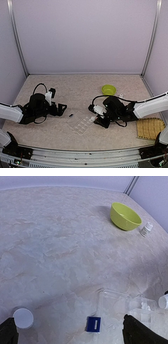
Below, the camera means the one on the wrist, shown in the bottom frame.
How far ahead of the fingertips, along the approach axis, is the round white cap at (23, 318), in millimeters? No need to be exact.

43 mm

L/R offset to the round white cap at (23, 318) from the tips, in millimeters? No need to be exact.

62 mm to the left

